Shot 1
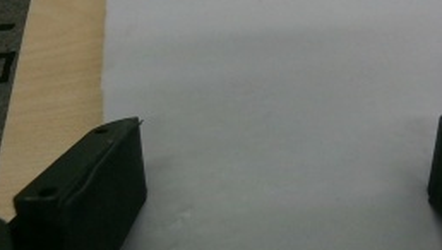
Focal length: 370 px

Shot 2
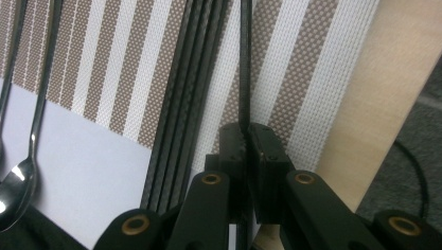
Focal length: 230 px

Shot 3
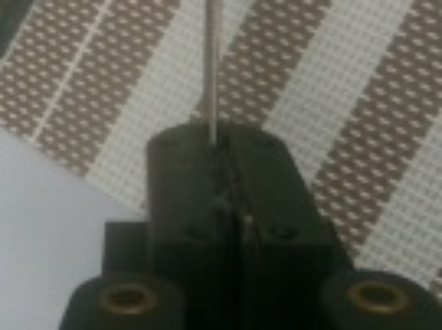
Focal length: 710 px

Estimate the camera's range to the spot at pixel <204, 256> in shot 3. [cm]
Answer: 8
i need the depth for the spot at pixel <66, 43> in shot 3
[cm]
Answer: 12
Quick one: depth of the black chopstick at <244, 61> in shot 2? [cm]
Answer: 11
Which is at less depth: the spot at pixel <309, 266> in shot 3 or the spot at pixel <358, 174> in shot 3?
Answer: spot at pixel <309, 266> in shot 3
